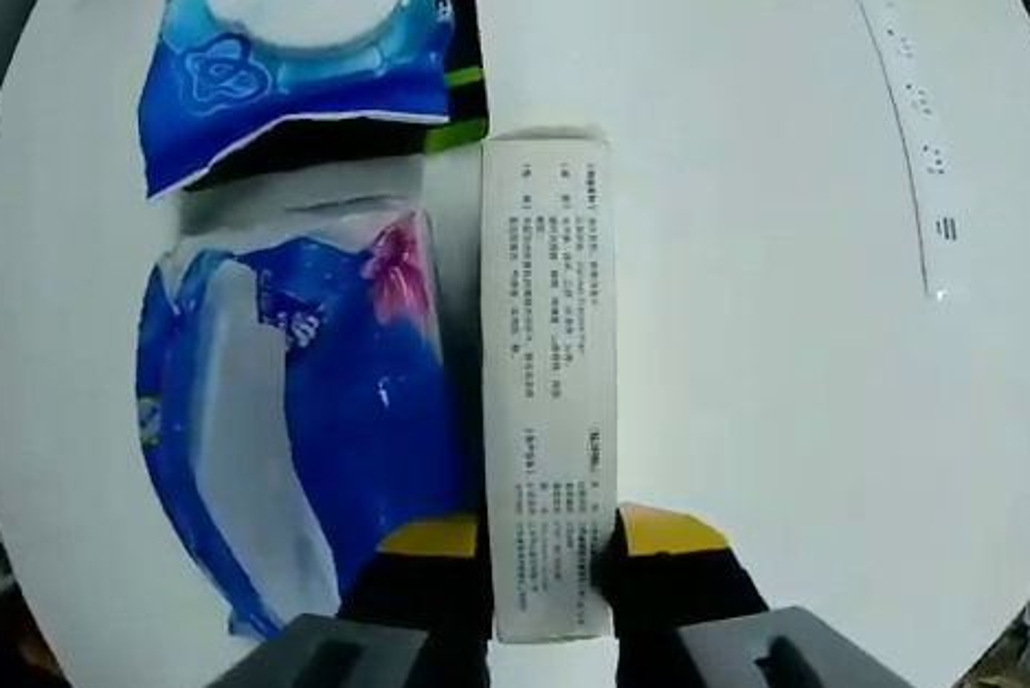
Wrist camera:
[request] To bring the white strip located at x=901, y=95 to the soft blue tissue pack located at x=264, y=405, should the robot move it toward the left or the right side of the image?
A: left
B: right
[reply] A: left
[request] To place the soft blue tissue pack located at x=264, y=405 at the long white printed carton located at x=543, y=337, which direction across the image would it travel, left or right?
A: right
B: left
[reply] A: right
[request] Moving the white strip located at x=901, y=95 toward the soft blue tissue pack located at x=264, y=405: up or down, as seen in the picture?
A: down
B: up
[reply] A: down
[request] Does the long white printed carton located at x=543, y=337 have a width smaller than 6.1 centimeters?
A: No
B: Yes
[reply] B: Yes
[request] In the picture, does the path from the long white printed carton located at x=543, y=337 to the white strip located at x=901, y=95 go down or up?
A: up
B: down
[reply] A: up
